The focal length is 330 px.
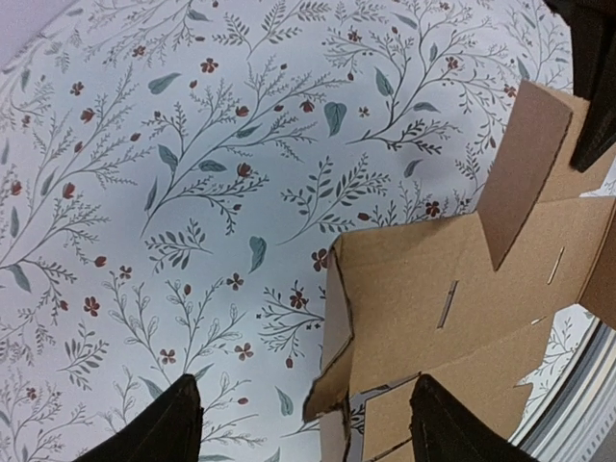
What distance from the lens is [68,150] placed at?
0.810ft

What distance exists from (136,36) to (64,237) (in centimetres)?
21.1

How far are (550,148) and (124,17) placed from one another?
1.278ft

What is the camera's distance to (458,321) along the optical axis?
158mm

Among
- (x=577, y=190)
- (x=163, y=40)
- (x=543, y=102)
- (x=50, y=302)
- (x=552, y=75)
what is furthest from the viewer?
(x=552, y=75)

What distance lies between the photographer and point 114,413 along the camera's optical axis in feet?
0.717

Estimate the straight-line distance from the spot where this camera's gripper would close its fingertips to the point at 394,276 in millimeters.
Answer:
57

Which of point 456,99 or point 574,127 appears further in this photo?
point 456,99

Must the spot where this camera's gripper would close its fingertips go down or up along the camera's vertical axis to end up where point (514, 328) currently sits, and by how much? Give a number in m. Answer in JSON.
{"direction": "down", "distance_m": 0.019}

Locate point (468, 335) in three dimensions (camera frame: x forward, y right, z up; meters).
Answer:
(0.169, 0.095, -0.064)

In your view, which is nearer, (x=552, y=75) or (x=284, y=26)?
(x=284, y=26)

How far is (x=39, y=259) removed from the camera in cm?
23.1

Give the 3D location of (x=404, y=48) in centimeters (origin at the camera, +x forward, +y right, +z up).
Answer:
(28.7, 10.0, 17.8)

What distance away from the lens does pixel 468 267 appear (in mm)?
140

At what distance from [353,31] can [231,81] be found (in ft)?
0.434

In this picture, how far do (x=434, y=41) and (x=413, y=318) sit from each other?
29.5 centimetres

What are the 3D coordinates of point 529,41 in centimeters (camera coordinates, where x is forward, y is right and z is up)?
(31.1, 29.1, 23.9)

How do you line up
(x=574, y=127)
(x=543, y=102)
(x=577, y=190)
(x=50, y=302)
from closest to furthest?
(x=543, y=102) → (x=574, y=127) → (x=577, y=190) → (x=50, y=302)

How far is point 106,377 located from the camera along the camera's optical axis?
8.78 inches

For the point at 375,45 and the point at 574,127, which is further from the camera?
the point at 375,45

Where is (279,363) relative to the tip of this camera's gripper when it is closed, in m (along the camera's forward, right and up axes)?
(0.145, -0.020, -0.054)

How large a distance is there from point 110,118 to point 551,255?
1.198 ft

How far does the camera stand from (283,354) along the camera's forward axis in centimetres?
23.9

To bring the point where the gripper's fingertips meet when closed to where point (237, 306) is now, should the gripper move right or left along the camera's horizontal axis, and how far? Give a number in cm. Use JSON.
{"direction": "left", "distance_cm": 5.2}

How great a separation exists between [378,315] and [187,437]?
9.0 cm

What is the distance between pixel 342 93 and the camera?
27.3 centimetres

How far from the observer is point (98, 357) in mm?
225
